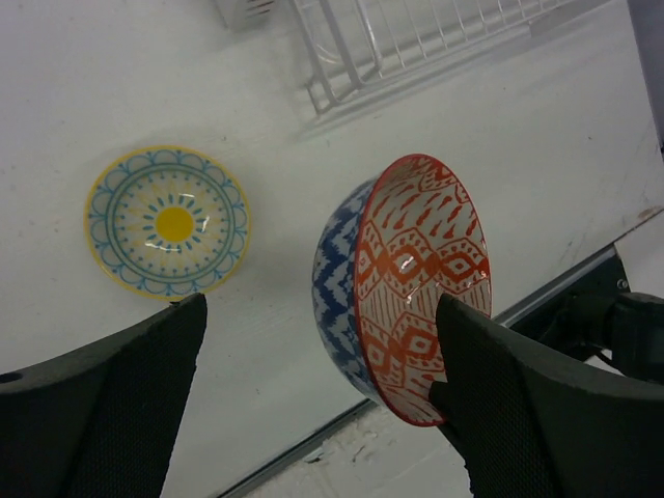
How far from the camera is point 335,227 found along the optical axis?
167 mm

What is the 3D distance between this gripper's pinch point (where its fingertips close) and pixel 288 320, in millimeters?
271

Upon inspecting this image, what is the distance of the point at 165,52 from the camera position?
1.161 feet

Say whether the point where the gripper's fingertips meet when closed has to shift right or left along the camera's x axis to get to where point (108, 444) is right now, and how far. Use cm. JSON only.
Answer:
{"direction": "left", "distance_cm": 4.3}

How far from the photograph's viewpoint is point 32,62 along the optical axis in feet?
1.060

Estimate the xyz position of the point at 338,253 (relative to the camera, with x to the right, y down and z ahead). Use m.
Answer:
(0.000, 0.001, 0.156)

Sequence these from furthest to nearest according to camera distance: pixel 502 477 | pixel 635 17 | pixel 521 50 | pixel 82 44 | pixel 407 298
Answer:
pixel 635 17
pixel 521 50
pixel 82 44
pixel 407 298
pixel 502 477

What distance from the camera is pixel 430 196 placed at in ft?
0.686

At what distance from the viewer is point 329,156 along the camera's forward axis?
41.3cm

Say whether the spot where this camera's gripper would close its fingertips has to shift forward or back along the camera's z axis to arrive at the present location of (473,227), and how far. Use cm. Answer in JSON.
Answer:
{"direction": "forward", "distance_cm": 6.8}

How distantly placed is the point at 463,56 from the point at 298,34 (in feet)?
0.630

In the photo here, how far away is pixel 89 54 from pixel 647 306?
577mm

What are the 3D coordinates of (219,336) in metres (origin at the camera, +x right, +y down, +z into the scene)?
(-0.115, 0.082, 0.390)

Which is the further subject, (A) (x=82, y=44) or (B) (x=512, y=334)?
(A) (x=82, y=44)

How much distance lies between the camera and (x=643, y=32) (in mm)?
553

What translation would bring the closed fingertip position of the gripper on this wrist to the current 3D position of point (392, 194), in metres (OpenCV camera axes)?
(0.036, -0.054, 0.058)

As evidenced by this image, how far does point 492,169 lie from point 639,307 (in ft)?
0.698

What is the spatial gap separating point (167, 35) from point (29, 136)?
0.143 meters

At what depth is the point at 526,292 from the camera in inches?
20.24

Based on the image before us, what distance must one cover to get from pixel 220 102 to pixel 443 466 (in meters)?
0.478

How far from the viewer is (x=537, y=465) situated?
0.228 ft

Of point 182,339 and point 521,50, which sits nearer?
point 182,339

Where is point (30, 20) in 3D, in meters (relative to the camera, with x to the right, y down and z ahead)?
(-0.246, -0.185, 0.320)

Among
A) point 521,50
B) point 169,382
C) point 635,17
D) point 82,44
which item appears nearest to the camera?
point 169,382

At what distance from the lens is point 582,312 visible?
1.573 feet

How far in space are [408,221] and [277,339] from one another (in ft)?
0.785

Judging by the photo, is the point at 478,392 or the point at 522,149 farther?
the point at 522,149
